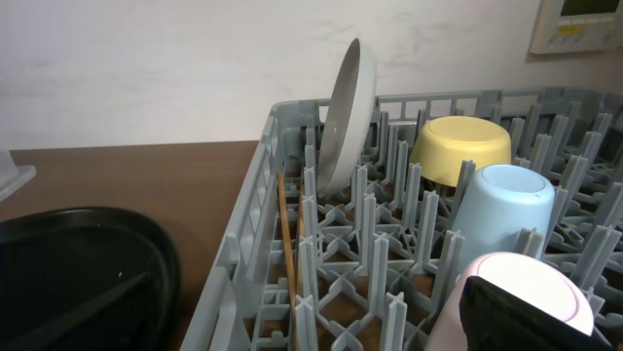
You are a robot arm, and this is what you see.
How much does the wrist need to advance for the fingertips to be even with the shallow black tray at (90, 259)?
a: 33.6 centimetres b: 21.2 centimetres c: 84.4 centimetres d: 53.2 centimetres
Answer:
b
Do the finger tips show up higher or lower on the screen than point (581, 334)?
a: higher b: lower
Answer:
a
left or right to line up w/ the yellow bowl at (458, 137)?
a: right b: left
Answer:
a
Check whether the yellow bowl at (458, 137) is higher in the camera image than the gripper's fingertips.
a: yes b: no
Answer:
a
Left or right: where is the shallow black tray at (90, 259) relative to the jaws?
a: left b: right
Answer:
a
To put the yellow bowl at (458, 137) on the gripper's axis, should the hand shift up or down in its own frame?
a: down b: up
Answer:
a
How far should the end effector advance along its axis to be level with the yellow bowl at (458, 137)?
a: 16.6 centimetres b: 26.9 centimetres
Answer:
b
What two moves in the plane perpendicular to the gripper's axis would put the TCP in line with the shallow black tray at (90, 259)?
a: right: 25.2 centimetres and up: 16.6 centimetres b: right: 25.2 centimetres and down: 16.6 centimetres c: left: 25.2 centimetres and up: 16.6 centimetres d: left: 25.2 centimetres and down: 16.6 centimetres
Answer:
d
